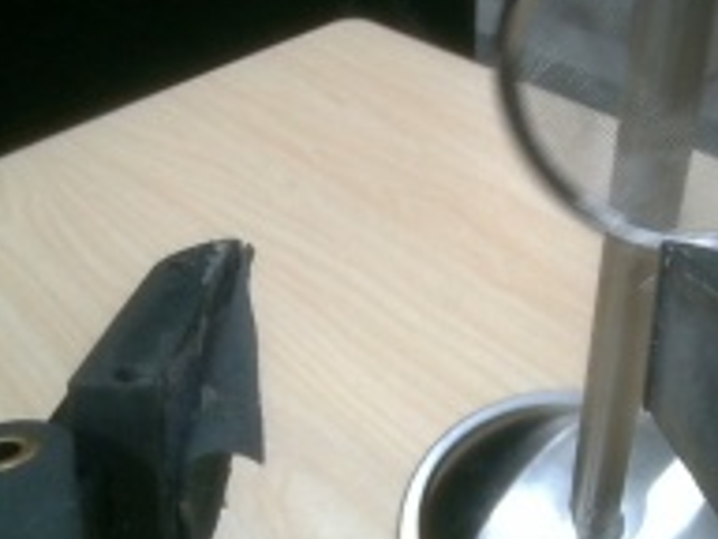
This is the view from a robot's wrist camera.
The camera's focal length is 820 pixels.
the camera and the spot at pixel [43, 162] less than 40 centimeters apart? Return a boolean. False
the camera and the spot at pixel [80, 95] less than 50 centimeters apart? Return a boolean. False
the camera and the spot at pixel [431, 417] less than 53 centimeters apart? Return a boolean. True
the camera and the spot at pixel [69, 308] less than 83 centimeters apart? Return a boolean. True
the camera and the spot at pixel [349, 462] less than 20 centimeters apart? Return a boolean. False
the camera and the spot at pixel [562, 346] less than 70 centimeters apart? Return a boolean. True
